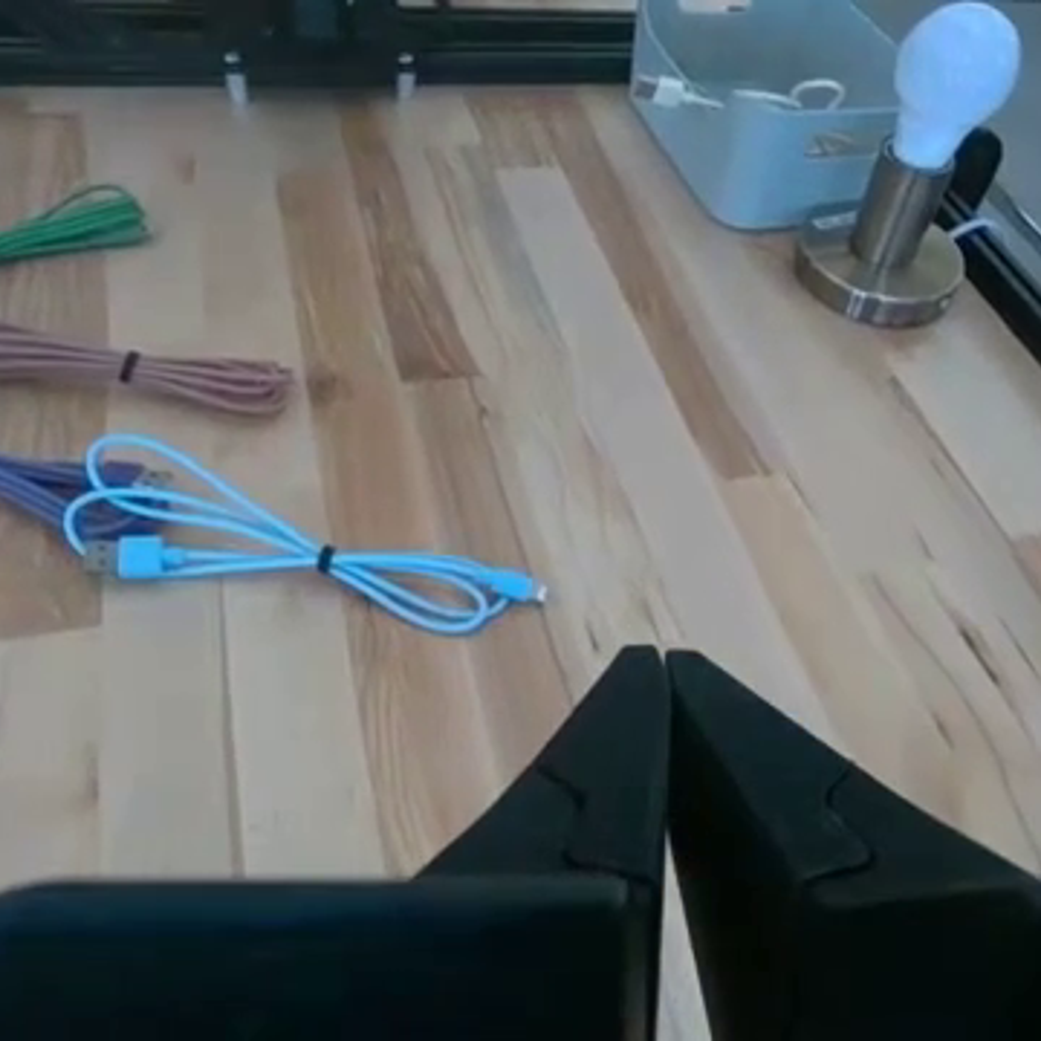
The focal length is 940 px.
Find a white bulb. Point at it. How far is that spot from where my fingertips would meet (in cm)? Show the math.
Where the fingertips would meet: at (666, 686), depth: about 10.9 cm
White bulb: at (961, 47), depth: about 45.1 cm
Forward = object depth - fingertip depth = 45.1 - 10.9 = 34.2 cm
Right of the fingertips: about 17.6 cm
Down from the fingertips: about -24.9 cm
Total distance = sqrt(forward^2 + right^2 + down^2) = sqrt(34.2^2 + 17.6^2 + (-24.9)^2) = 45.8 cm
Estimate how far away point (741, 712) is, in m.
0.087
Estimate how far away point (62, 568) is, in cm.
36.1
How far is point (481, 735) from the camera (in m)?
0.343
